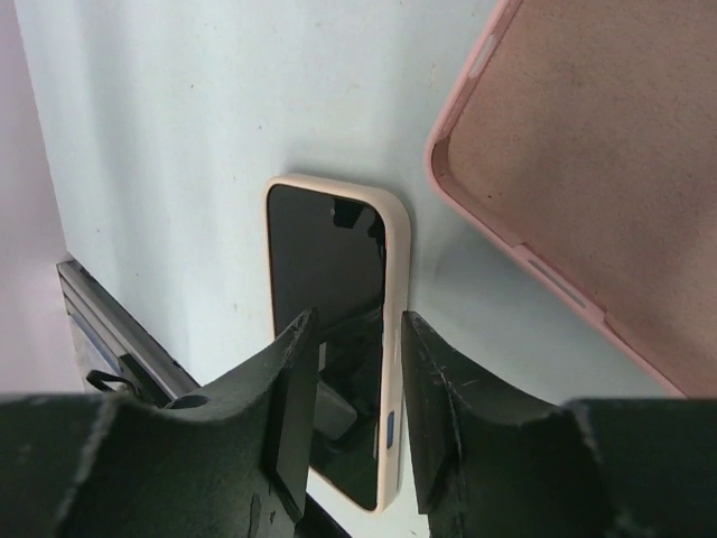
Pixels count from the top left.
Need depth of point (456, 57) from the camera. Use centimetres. 12.8 cm
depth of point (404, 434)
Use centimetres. 19.0 cm
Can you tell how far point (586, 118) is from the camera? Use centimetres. 10.6 cm
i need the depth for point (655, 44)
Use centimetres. 9.3 cm
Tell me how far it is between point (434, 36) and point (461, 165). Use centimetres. 4.0 cm
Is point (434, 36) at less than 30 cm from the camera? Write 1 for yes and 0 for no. 1
